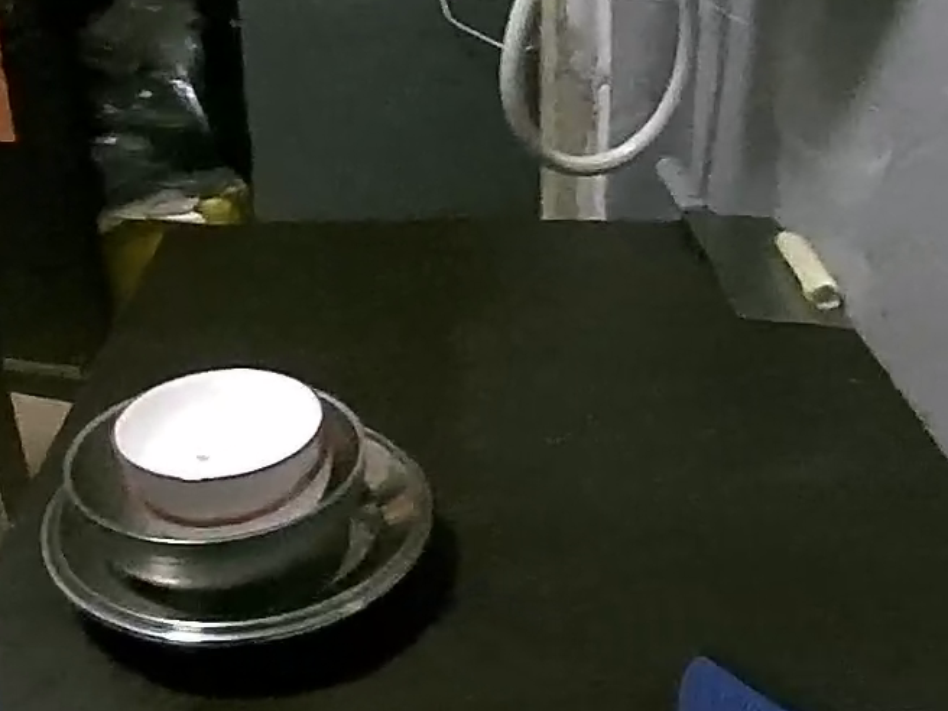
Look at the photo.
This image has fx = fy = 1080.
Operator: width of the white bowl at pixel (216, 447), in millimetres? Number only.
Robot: 80
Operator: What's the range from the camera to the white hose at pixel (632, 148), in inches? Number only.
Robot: 37.3
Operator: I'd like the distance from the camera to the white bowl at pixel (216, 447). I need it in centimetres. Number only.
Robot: 42.5
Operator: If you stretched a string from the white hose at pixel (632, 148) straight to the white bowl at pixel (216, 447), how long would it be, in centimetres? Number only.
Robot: 66.0
